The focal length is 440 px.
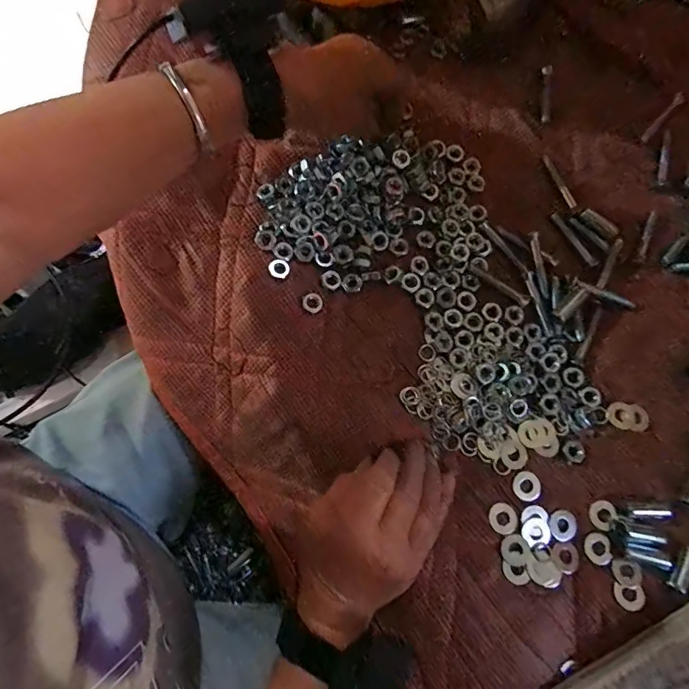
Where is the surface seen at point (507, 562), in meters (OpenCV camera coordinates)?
(0.118, 0.158, 0.315)

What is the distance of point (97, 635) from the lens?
0.783 ft

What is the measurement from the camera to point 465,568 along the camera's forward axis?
1.021 ft

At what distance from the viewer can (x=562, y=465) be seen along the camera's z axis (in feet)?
1.095

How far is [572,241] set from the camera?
378 millimetres

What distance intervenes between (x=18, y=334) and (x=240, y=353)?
1.199 ft

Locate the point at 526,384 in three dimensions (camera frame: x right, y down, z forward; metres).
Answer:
(0.144, 0.032, 0.344)

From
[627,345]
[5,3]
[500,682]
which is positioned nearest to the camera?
[500,682]

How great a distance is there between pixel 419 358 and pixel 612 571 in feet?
0.684

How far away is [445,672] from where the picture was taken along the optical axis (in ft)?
1.011

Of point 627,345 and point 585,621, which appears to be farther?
point 627,345

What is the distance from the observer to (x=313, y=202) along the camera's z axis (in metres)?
0.366

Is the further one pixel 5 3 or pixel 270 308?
pixel 5 3

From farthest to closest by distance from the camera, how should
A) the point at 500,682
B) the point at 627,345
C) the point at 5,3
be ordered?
the point at 5,3 > the point at 627,345 > the point at 500,682

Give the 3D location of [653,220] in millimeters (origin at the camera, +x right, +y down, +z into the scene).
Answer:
(269, -108, 380)

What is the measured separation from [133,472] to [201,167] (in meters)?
0.281

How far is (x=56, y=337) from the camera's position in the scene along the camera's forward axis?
0.563 m

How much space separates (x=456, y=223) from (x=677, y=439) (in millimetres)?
245

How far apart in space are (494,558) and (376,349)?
0.176m

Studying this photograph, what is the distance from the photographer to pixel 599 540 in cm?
32.6

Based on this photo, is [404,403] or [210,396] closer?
[404,403]

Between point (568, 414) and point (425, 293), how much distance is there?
0.148 meters

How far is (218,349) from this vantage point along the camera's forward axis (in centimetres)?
37.2
